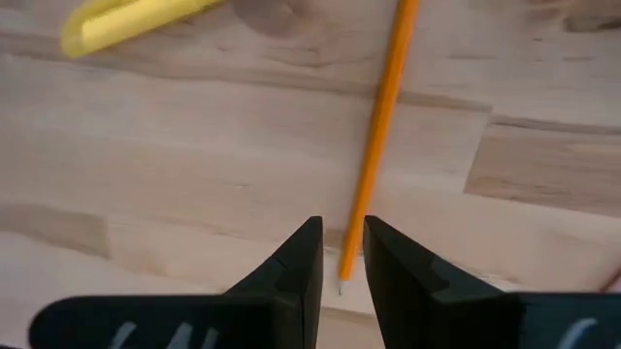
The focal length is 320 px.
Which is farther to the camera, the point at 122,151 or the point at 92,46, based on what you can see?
the point at 122,151

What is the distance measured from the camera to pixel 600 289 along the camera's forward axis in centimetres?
17.1

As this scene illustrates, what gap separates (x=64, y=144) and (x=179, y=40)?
0.286 ft

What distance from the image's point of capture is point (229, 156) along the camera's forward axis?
0.157 metres

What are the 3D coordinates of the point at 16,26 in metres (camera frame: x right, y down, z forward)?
(-0.134, -0.066, 0.140)

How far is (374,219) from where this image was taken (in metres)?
0.103

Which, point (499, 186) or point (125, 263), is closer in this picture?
point (499, 186)

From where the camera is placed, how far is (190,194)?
167 millimetres

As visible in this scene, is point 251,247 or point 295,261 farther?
point 251,247

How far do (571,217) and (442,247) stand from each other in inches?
2.49

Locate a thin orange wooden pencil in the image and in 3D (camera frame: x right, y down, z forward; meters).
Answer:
[377,126], at (0.028, -0.022, 0.142)

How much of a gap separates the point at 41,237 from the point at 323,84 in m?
0.192

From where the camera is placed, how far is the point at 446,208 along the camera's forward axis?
0.521ft

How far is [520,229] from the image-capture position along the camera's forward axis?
160 mm

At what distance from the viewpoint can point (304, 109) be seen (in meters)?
0.144

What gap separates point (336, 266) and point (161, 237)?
102 mm

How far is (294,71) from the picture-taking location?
13.8cm

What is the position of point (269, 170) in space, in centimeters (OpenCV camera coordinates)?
(-2.4, -0.2, 15.8)
